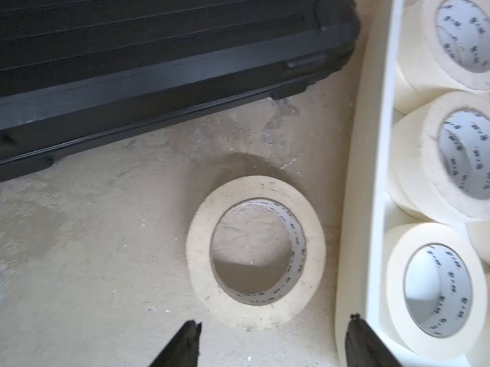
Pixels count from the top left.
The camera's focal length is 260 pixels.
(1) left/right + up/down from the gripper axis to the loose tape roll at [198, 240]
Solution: 6.1 centimetres to the left / 3.7 centimetres down
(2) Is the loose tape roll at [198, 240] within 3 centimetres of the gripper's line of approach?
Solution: no
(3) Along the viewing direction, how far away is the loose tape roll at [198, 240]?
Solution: 20.2 centimetres
